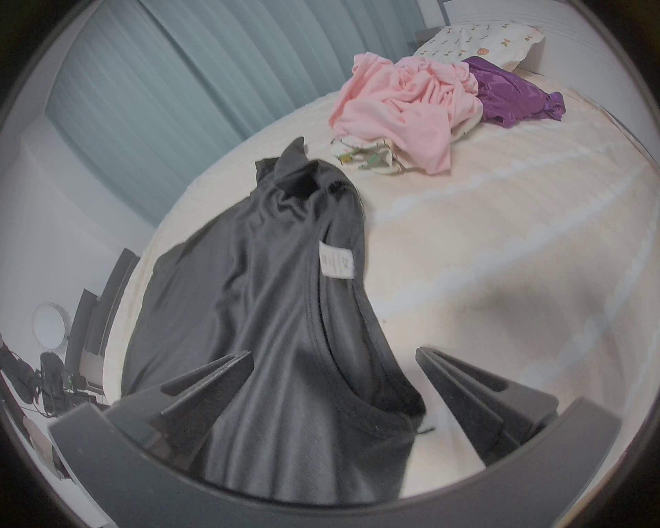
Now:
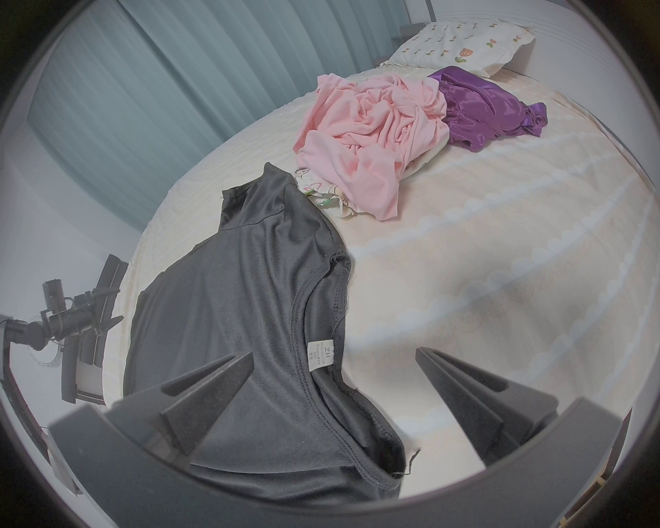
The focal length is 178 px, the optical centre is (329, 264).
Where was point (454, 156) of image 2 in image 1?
[489, 130]
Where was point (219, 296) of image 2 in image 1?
[242, 261]
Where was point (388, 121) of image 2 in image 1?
[430, 88]
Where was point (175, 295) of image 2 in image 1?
[189, 269]
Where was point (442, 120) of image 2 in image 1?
[476, 96]
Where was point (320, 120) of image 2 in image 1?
[358, 91]
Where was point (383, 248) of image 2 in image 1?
[440, 197]
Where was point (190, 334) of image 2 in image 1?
[201, 307]
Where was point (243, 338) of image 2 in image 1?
[270, 302]
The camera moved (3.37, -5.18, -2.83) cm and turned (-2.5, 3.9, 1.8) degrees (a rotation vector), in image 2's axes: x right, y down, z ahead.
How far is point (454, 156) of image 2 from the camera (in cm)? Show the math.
Match in image 1: (489, 130)
Lens distortion: too large to triangulate
Estimated depth ≈ 19.0 cm
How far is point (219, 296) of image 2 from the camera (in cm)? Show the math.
Match in image 1: (242, 261)
Lens distortion: too large to triangulate
Estimated depth ≈ 21.5 cm
